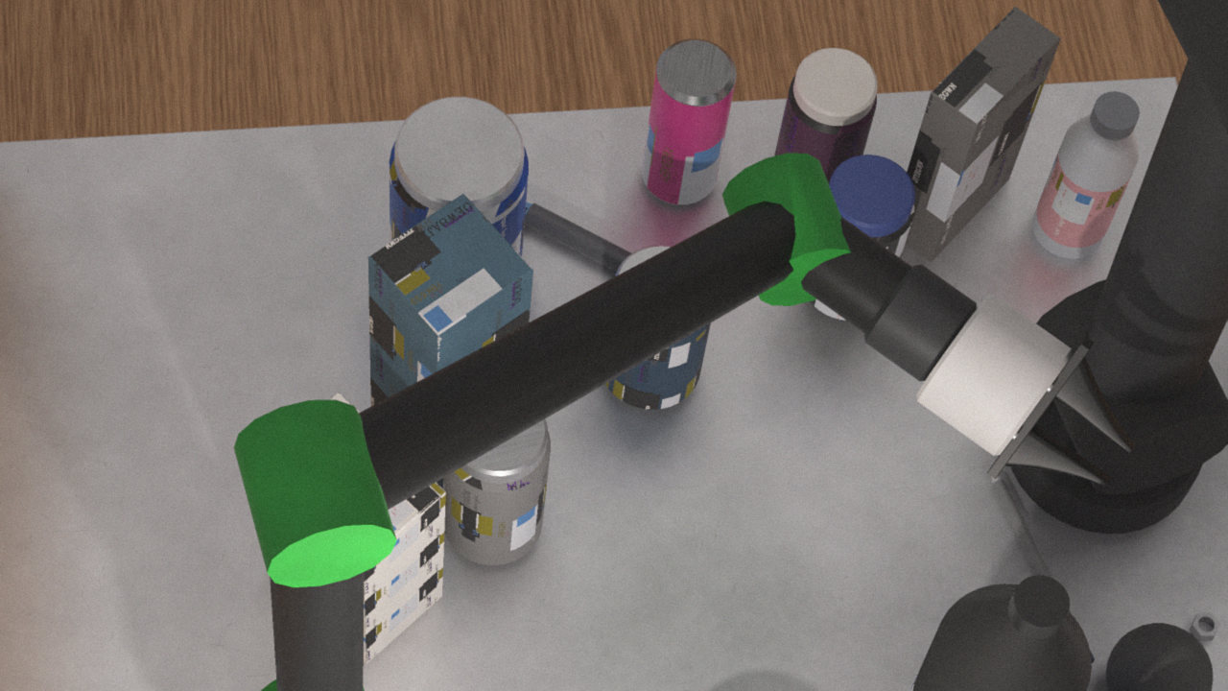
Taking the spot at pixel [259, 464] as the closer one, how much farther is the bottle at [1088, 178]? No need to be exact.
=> My estimate is 2 feet.
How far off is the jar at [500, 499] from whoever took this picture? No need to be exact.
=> Looks like 6 feet.
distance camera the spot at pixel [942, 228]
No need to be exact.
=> 6 feet, roughly.
